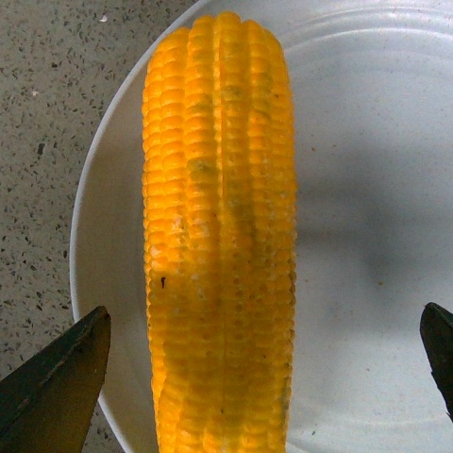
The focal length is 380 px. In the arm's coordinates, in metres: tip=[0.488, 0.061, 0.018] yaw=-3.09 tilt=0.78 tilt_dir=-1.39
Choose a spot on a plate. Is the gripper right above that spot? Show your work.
Plate: at (414, 92)
Spot straight below the gripper: (263, 315)
Offset right in the picture: about 0.059 m
Offset up in the picture: about 0.086 m
Picture right, in the arm's axes = (cos(yaw), sin(yaw)) = (cos(-3.09), sin(-3.09)) = (-0.999, -0.052)
Picture up, in the arm's axes = (-sin(yaw), cos(yaw)) = (0.052, -0.999)
Move = offset right * picture right + offset up * picture up = 0.059 * (-0.999, -0.052) + 0.086 * (0.052, -0.999) = (-0.054, -0.089) m
Goal = tip + move = (0.488, 0.061) + (-0.054, -0.089) = (0.434, -0.028) m
Distance to move = sqrt((-0.054)^2 + (-0.089)^2) = 0.104 m
Lined up (within 0.02 m)? 0.104 >= 0.02, so no
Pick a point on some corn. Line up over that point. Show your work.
Corn: at (219, 178)
Spot straight below the gripper: (263, 315)
Offset right in the picture: about -0.011 m
Offset up in the picture: about 0.037 m
Picture right, in the arm's axes = (cos(yaw), sin(yaw)) = (cos(-3.09), sin(-3.09)) = (-0.999, -0.052)
Picture up, in the arm's axes = (-sin(yaw), cos(yaw)) = (0.052, -0.999)
Move = offset right * picture right + offset up * picture up = -0.011 * (-0.999, -0.052) + 0.037 * (0.052, -0.999) = (0.013, -0.036) m
Goal = tip + move = (0.488, 0.061) + (0.013, -0.036) = (0.501, 0.025) m
Distance to move = sqrt(0.013^2 + (-0.036)^2) = 0.038 m
Already lined up (within 0.02 m)? 0.038 >= 0.02, so no
